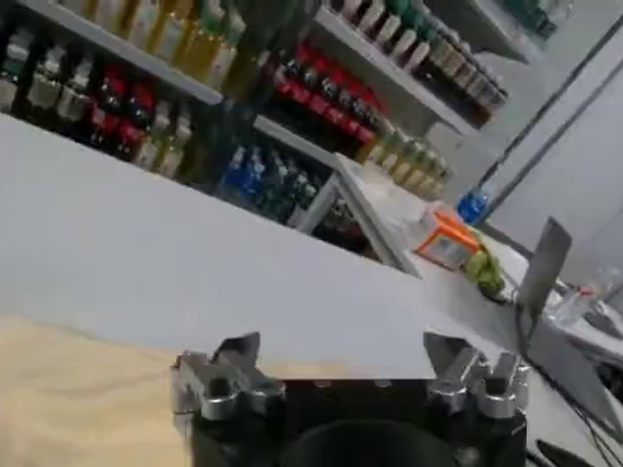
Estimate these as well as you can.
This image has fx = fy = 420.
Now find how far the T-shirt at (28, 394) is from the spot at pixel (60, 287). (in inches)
3.6 inches

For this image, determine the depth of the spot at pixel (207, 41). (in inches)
45.9 inches

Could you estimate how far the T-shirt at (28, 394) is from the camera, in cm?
24.8 centimetres

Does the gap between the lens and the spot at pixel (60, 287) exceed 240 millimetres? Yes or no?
yes

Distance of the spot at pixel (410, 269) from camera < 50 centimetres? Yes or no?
no

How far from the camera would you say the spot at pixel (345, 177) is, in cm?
118.2 centimetres

